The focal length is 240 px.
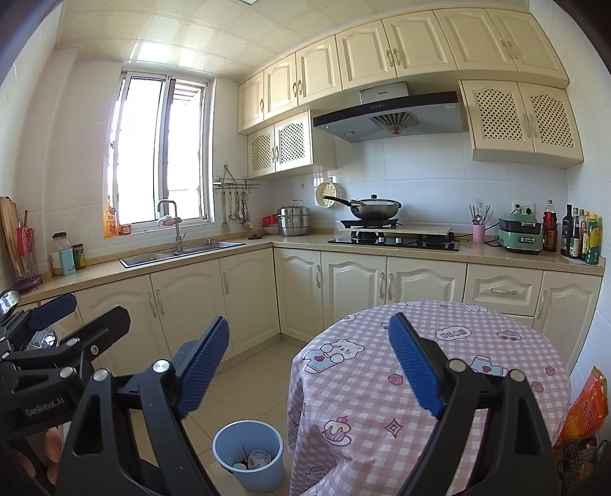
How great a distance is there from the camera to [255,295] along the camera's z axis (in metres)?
1.53

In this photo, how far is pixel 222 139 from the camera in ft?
5.89

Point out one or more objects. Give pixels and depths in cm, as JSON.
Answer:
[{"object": "tabletop", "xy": [375, 407], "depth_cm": 28.0}]

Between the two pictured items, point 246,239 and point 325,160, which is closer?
point 325,160

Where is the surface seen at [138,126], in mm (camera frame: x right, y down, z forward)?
(-1346, -1026, 1298)

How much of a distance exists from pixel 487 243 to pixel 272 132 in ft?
5.95

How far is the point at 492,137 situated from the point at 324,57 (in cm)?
122.3

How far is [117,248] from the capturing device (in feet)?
4.02

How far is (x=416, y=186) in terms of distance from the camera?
57.71 inches

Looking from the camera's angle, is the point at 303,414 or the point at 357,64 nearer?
the point at 303,414

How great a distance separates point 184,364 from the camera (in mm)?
78

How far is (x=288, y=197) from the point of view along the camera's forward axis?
2183 mm

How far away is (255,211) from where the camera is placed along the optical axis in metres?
2.15

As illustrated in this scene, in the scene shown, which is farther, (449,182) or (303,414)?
(449,182)

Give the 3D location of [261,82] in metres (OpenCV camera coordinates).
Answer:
(-0.407, -1.512, 1.620)

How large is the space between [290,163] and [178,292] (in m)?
1.24

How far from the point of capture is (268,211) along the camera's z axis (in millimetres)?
2258

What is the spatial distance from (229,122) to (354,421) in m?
2.26
